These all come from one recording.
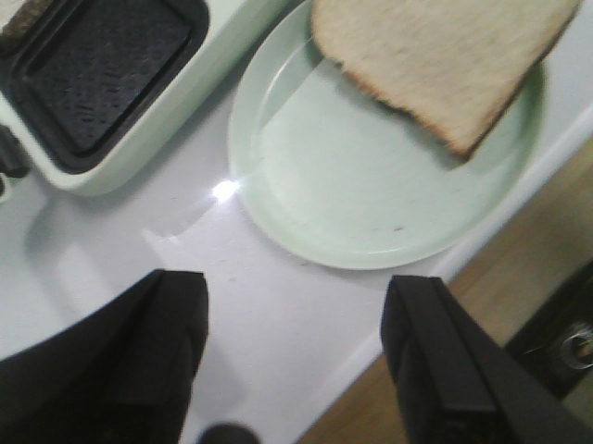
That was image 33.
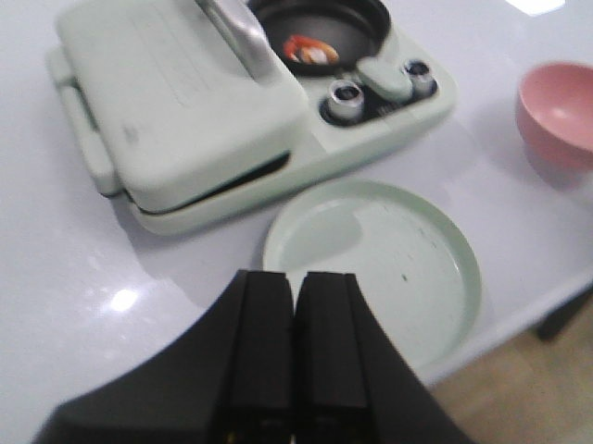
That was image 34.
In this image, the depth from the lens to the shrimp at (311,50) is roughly 49.7 centimeters.
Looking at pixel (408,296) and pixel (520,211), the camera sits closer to pixel (408,296).
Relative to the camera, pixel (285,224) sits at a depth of 41.8 centimeters.
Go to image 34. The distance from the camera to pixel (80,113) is 40.5 centimeters.
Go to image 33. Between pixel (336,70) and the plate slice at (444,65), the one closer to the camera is the plate slice at (444,65).
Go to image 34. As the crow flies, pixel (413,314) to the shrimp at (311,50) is 29.6 centimeters.
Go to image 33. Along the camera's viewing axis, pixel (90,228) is 34.5 centimeters out.
